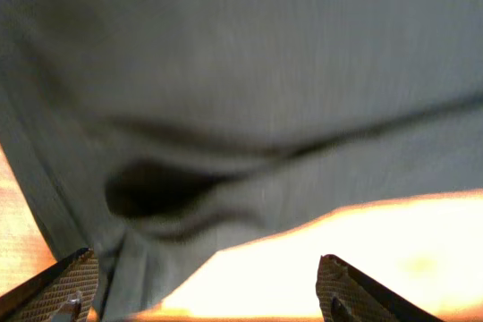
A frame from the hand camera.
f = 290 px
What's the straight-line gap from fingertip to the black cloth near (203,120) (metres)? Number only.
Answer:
0.099
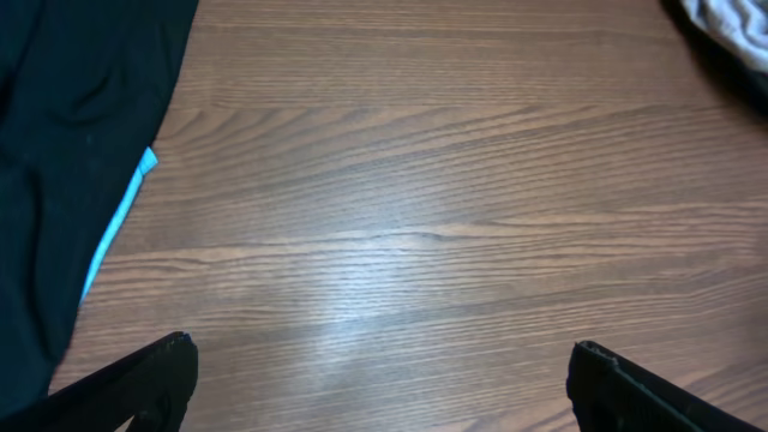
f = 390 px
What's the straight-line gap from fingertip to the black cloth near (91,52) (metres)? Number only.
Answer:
0.376
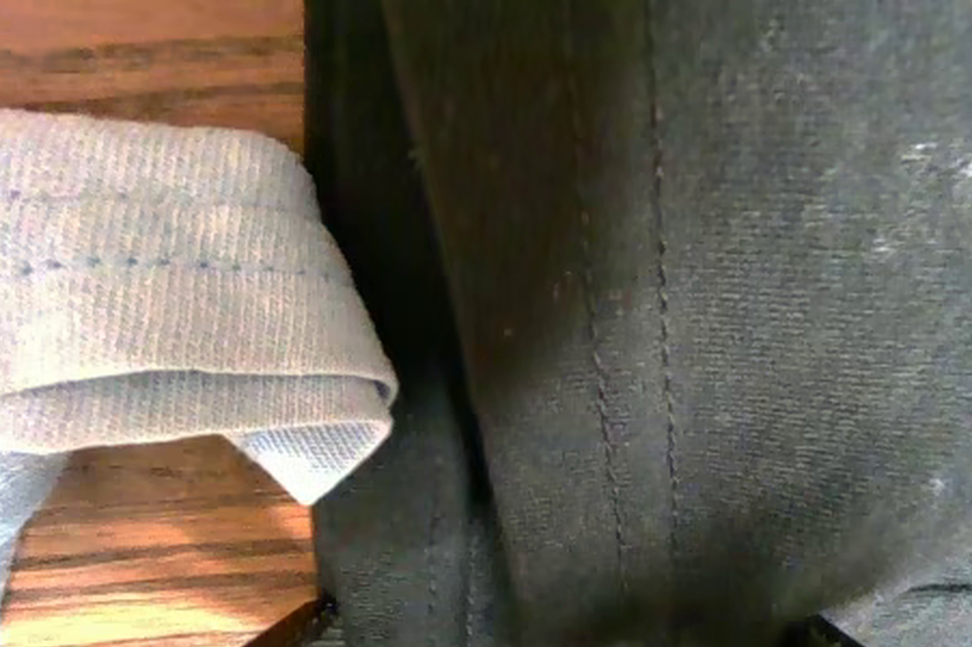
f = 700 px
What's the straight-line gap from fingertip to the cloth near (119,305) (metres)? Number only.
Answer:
0.066
